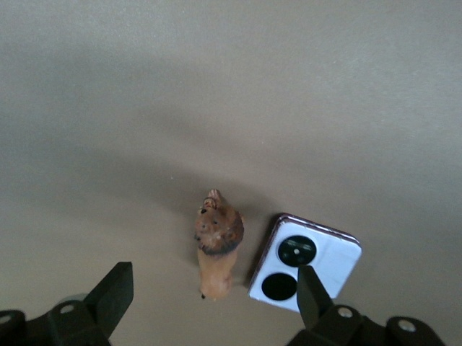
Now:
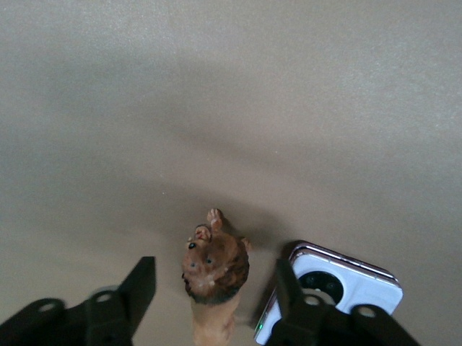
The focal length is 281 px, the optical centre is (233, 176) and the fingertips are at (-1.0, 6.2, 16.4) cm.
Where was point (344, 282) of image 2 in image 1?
[317, 243]
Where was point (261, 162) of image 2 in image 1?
[250, 151]
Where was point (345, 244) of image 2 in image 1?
[317, 214]
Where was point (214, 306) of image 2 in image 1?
[218, 259]
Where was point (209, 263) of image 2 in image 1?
[216, 224]
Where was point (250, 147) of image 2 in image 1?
[242, 139]
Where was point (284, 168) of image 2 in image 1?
[269, 155]
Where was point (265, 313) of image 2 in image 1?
[256, 272]
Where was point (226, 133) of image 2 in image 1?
[222, 128]
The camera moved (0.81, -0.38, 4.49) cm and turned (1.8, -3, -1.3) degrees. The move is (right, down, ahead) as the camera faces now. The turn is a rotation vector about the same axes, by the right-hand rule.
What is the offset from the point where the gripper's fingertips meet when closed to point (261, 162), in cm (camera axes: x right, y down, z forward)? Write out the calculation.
Same point in image 1: (250, 151)
Lens distortion: small
Corrected for the turn = (250, 151) rotated by (-1.8, 3, 1.3) degrees = (265, 160)
Disparity in x = 265 - 261 = 4 px, too small to triangulate
Depth: about 17.5 cm
Right of the camera = (x - centre x) * depth / focal length = (261 - 233) * 17.5 / 281 = 1.7 cm
Down from the camera = (y - centre y) * depth / focal length = (162 - 176) * 17.5 / 281 = -0.9 cm
From the fingertips = (right, down, depth) - fingertips = (1.7, -0.9, 17.5) - (-1.0, 6.2, 16.4) = (2.7, -7.1, 1.1) cm
Would closing now pinch that exact spot? no
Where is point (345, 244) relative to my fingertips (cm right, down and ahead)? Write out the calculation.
Same point in image 1: (317, 214)
Lens distortion: small, but the point shifts too little to triangulate reliably
Depth: about 18.2 cm
Right of the camera = (x - centre x) * depth / focal length = (345 - 233) * 18.2 / 281 = 7.3 cm
Down from the camera = (y - centre y) * depth / focal length = (244 - 176) * 18.2 / 281 = 4.4 cm
From the fingertips = (right, down, depth) - fingertips = (7.3, 4.4, 18.2) - (-1.0, 6.2, 16.4) = (8.3, -1.8, 1.8) cm
Would closing now pinch that exact spot? no
